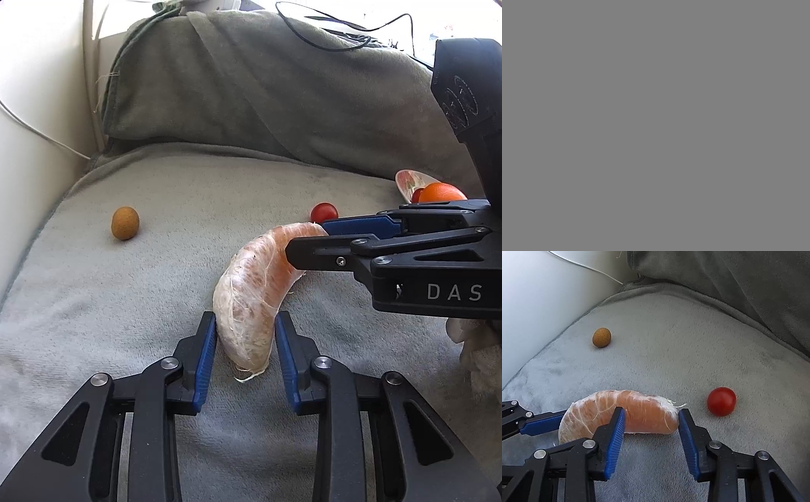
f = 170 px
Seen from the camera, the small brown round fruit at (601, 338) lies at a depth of 8 in.
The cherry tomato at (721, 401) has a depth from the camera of 5 in.
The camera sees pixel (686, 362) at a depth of 7 in.
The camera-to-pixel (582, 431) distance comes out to 5 in.
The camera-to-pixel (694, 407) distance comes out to 6 in.
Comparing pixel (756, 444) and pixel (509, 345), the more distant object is pixel (509, 345).
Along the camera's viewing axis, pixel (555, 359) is 9 in out.
